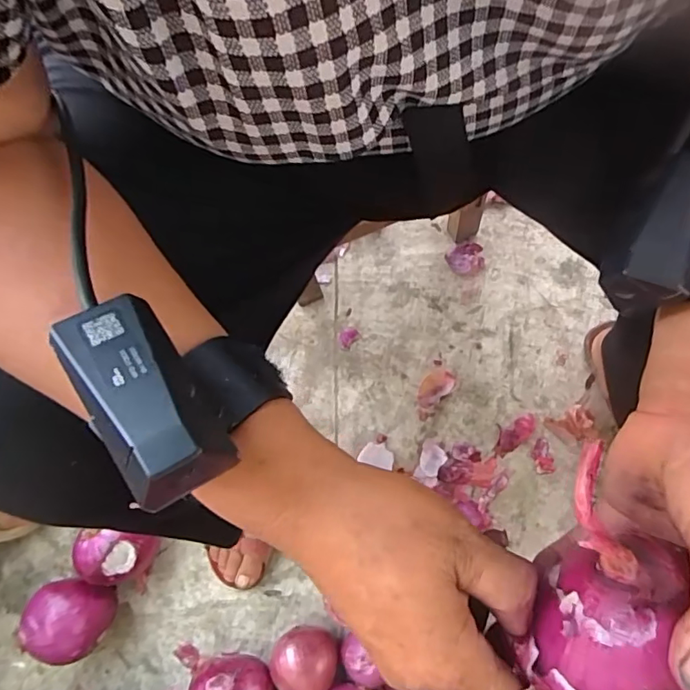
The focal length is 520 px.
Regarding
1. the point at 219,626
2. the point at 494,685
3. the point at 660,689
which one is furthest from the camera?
the point at 219,626

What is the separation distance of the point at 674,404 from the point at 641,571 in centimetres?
7.3

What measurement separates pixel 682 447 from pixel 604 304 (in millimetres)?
604

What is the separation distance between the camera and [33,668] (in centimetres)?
63.7

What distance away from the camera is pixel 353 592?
18.6cm

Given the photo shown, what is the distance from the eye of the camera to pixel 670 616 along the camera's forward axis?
0.161 metres

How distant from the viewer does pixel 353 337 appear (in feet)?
2.489

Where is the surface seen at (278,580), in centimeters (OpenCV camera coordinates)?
(-8.3, 30.9, 65.6)

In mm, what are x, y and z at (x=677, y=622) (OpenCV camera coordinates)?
(116, 96, 158)

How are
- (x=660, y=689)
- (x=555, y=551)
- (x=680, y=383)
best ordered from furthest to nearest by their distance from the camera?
(x=555, y=551) → (x=680, y=383) → (x=660, y=689)

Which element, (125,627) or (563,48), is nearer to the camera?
(563,48)

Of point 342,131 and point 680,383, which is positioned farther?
point 342,131

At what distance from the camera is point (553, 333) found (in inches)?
28.48

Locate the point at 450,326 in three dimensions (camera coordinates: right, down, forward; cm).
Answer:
(15.8, -2.4, 74.8)

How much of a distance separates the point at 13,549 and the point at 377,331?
1.842 feet

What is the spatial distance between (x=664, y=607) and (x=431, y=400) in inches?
21.19

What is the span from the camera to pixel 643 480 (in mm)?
215

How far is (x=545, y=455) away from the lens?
666mm

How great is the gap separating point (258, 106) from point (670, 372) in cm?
20.9

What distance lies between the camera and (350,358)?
754mm

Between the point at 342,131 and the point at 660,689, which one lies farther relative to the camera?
the point at 342,131

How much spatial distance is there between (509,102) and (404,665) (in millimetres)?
276

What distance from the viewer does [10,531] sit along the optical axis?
688 mm
